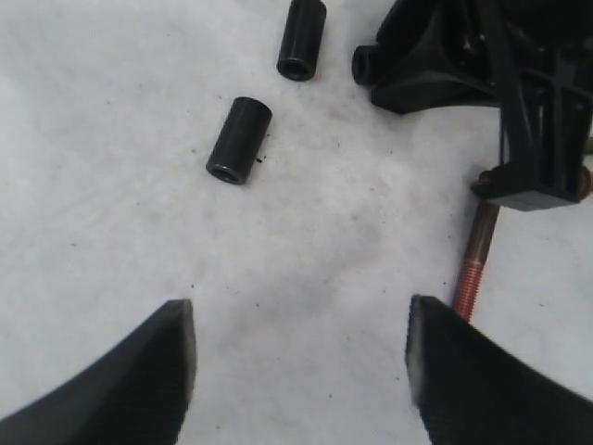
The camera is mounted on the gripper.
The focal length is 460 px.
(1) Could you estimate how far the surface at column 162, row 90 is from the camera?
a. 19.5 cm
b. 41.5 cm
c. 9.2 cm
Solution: a
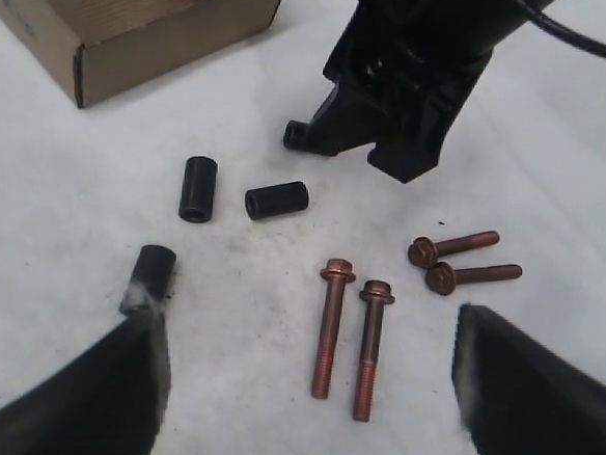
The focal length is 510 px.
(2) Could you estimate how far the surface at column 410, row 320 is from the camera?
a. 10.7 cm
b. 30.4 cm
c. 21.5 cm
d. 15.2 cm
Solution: b
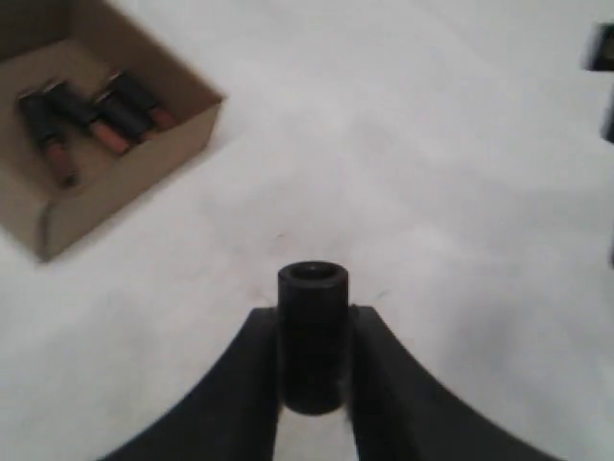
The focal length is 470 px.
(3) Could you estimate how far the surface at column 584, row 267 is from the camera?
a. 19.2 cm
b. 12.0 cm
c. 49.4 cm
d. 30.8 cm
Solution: c
